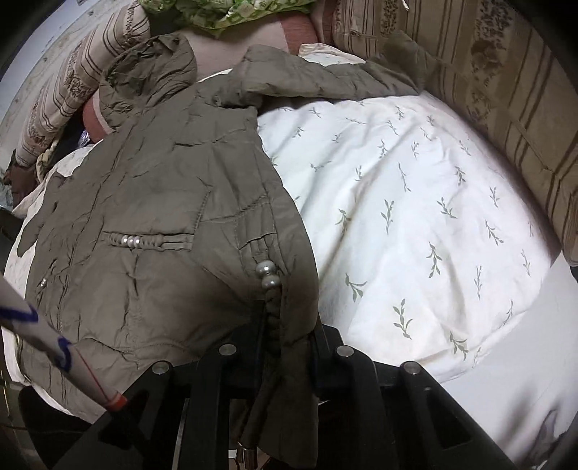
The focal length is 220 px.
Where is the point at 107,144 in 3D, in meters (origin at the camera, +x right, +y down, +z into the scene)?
(-0.404, -0.238, 0.340)

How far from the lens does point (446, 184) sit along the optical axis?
16.2 cm

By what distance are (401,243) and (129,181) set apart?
30.0cm

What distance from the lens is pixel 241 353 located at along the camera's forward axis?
77 mm

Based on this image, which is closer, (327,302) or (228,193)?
(327,302)

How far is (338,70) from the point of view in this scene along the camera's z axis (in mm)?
273

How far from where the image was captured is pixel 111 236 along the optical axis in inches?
6.55

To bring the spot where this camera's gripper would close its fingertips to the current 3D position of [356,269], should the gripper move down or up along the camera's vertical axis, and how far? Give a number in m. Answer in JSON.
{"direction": "up", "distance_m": 0.025}

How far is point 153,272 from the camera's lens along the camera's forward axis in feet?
0.438

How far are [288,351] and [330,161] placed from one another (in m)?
0.169

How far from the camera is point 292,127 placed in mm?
240

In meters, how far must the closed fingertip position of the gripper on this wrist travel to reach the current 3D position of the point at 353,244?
0.056

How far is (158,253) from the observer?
0.461 ft

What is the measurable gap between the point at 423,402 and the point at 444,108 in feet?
1.224

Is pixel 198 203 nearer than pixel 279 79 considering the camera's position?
Yes

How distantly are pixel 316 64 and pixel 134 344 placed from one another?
45.6 centimetres

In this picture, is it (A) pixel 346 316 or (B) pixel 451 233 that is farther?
(B) pixel 451 233

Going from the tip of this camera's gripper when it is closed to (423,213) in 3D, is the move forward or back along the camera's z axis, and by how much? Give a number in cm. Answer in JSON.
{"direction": "forward", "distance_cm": 2.6}

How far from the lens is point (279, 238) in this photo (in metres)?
0.131

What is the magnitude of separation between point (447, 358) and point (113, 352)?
0.761 ft

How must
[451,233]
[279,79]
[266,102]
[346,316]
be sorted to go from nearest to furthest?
1. [346,316]
2. [451,233]
3. [279,79]
4. [266,102]

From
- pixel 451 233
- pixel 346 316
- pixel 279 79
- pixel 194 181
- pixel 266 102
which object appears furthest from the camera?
pixel 266 102

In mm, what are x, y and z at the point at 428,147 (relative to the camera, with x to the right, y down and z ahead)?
(155, -111, 187)

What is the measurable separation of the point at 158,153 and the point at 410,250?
299 millimetres

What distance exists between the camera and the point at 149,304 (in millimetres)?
122

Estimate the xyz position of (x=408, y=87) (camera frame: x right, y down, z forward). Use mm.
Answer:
(194, -257, 244)

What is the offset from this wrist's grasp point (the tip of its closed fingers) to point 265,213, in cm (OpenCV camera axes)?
(-1.4, -5.9, 1.3)
